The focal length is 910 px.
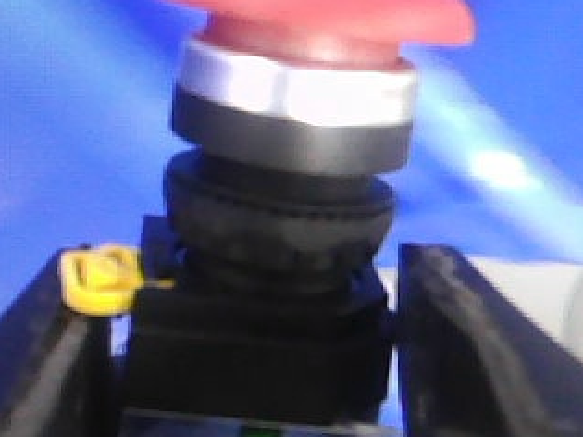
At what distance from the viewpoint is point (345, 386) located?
0.339ft

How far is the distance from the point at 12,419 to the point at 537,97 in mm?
271

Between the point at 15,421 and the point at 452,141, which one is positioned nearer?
the point at 15,421

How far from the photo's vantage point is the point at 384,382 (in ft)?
0.36

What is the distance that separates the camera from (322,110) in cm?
9.2

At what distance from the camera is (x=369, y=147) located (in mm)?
97

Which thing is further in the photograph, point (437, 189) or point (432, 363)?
point (437, 189)

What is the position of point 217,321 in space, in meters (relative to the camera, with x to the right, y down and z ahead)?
(-0.008, 0.011, 0.100)

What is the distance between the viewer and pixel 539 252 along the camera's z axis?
23.0cm

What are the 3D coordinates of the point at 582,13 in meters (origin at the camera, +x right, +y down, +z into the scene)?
(0.109, -0.077, 0.339)

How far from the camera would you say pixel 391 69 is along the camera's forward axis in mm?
95

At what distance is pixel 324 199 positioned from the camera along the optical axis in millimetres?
99

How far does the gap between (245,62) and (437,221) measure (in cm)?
16.5

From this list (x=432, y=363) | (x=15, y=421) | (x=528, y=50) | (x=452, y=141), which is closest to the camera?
(x=15, y=421)

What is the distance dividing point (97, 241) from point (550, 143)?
14.3cm

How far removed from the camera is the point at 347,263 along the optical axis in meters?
0.10
